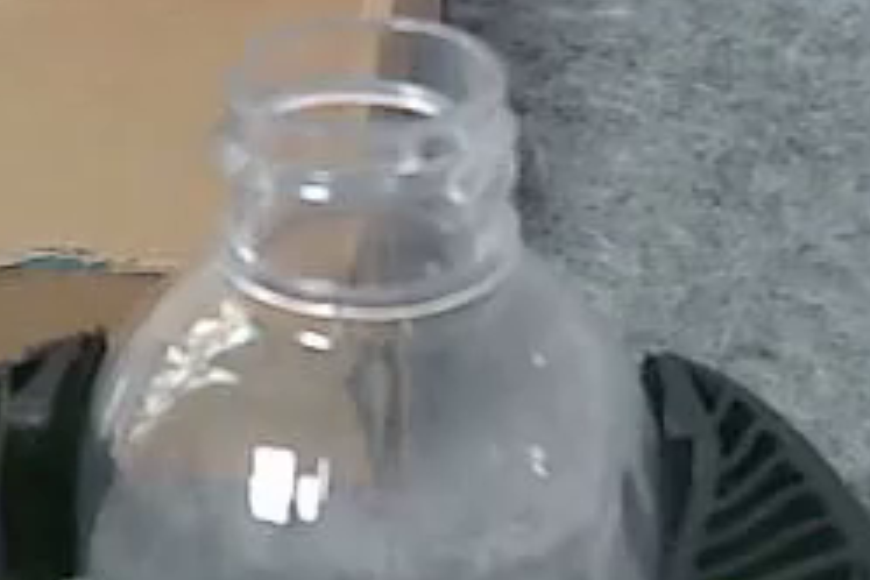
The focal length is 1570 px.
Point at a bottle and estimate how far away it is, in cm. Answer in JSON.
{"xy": [365, 504], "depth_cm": 10.7}
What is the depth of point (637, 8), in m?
0.312
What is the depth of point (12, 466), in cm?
11.2
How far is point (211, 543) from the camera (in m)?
0.109
